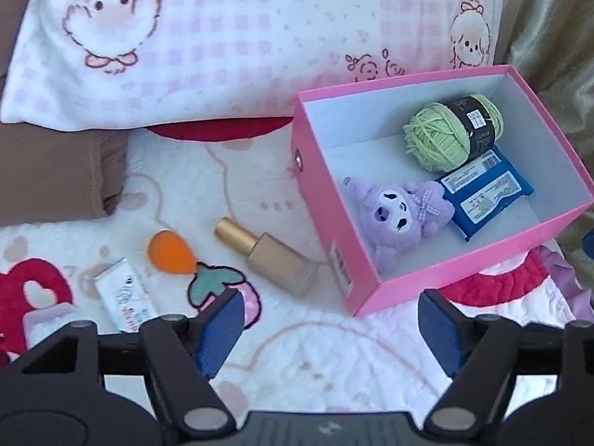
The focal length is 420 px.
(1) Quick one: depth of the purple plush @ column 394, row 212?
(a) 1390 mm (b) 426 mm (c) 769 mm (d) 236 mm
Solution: b
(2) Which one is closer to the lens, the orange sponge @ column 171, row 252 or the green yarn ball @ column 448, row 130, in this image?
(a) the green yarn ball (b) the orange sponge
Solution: b
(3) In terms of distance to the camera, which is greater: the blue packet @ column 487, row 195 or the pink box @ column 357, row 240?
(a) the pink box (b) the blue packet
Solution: b
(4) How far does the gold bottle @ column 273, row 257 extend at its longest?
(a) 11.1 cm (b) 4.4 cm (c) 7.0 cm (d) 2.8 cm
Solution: a
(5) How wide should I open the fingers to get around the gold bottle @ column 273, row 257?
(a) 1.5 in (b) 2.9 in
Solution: a
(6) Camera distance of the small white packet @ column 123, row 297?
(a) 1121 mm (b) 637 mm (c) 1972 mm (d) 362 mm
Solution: d
